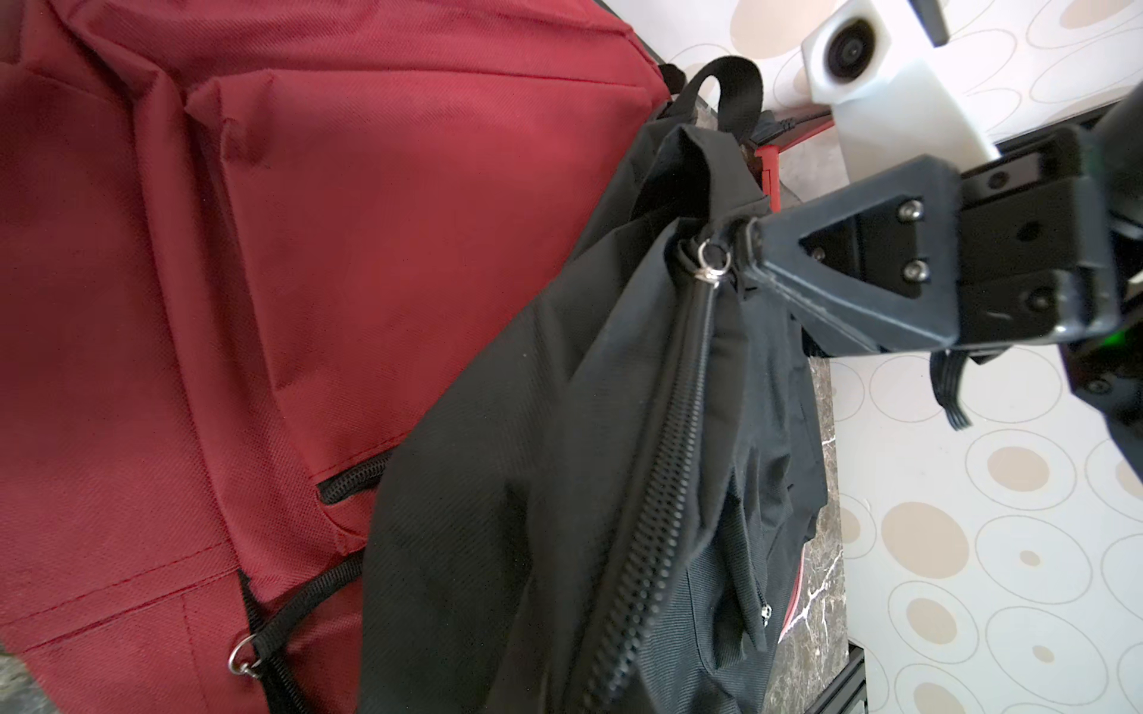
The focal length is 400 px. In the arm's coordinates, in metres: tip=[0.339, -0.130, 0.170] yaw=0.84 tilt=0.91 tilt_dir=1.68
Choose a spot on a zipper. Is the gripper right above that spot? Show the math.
Zipper: at (633, 603)
Where the gripper would land: (568, 582)
Gap right in the image ≈ -0.005 m (measured parallel to the ground, though from here the point appears right of the landing spot)
Gap up in the image ≈ 0.005 m (measured parallel to the ground, though from here the point appears below the landing spot)
Image right, in the arm's axes = (cos(yaw), sin(yaw)) = (cos(0.84), sin(0.84)) = (0.667, 0.745)
Image up, in the arm's axes = (-sin(yaw), cos(yaw)) = (-0.745, 0.667)
Move = gap right * image right + gap up * image up = -0.005 * (0.667, 0.745) + 0.005 * (-0.745, 0.667) = (-0.007, 0.000) m
New position = tip + move = (0.339, -0.130) + (-0.007, 0.000) = (0.332, -0.130) m
Length of the move = sqrt((-0.007)^2 + 0.000^2) = 0.007 m
Lined up (within 0.02 m)? 0.007 < 0.02, so yes
